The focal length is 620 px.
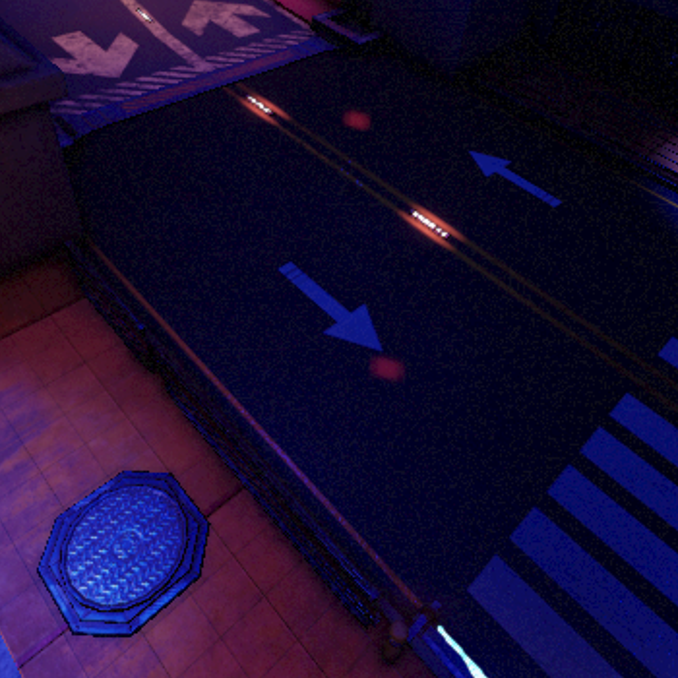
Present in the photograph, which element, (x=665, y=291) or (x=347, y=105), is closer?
(x=665, y=291)

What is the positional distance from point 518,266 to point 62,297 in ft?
31.1

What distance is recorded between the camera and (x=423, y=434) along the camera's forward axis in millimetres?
11098

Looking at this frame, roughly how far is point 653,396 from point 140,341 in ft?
31.6

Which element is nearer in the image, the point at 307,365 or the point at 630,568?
the point at 630,568

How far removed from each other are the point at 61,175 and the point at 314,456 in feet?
23.1

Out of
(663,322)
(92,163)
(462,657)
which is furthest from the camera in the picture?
(92,163)

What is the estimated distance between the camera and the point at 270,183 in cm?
1498

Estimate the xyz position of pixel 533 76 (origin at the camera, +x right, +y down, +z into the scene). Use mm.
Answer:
(6501, -8739, 19105)

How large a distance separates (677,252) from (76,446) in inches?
529

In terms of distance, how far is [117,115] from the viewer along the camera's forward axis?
1617 centimetres

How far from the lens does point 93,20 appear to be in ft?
64.3

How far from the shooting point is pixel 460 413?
11.4 meters

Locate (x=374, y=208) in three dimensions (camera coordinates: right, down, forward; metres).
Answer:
(0.89, -3.23, 14.68)

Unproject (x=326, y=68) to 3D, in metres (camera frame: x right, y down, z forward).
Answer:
(-0.40, -8.71, 18.74)

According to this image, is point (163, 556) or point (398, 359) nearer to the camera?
point (163, 556)

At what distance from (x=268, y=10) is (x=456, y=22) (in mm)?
7583

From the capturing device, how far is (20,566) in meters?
9.30

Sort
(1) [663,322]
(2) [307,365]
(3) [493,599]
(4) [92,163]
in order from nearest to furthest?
(3) [493,599] < (2) [307,365] < (1) [663,322] < (4) [92,163]

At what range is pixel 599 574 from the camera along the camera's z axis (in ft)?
32.4

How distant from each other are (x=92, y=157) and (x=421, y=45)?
1088 cm

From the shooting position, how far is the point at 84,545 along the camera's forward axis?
9.40 m

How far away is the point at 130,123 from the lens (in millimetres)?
16114
